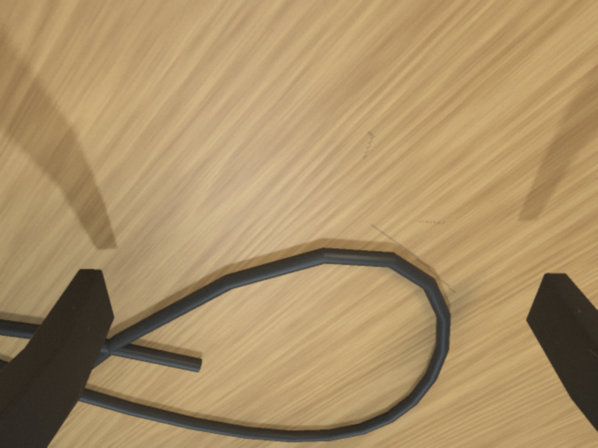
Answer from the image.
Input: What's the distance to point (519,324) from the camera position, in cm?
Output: 16.7 cm
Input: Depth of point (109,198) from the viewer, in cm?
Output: 11.9 cm
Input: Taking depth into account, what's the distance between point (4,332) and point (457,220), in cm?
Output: 13.6 cm
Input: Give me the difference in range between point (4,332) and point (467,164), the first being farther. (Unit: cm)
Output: 2.1 cm
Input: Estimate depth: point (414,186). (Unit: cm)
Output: 12.4 cm
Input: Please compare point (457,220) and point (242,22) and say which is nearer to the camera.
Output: point (242,22)
